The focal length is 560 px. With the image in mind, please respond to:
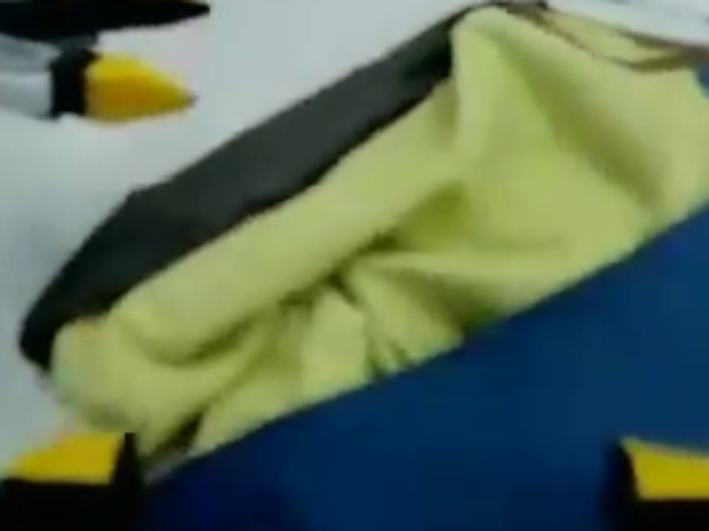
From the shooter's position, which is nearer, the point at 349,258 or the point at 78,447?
the point at 78,447

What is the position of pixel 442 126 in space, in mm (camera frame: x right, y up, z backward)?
(37, 59, -229)

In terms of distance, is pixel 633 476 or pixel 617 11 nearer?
pixel 633 476

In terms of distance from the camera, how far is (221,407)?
0.552 feet

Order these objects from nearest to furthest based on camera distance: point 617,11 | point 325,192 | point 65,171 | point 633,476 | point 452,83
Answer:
point 633,476, point 325,192, point 452,83, point 617,11, point 65,171

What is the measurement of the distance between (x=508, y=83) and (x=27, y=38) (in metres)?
0.25

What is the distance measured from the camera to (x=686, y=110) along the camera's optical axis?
0.615 ft

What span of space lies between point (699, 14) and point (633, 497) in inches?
13.30

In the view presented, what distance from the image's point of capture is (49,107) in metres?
0.23

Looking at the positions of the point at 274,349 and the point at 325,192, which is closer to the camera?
the point at 274,349

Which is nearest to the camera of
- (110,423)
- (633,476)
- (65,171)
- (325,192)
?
(633,476)

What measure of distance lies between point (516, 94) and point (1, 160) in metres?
0.44

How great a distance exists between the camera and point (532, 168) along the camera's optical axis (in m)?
0.21

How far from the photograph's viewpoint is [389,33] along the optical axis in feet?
1.23

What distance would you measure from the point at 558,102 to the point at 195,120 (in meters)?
0.25

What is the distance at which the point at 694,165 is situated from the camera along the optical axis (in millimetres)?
169

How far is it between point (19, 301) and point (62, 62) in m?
0.14

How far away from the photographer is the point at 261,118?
1.104ft

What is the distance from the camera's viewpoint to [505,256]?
0.602 ft

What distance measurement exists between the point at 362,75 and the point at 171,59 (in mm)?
233

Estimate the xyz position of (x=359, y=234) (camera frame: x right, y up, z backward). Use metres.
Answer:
(0.002, 0.010, -0.187)

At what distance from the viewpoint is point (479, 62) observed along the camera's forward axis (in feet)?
0.77

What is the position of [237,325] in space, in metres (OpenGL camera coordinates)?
(-0.038, -0.020, -0.179)
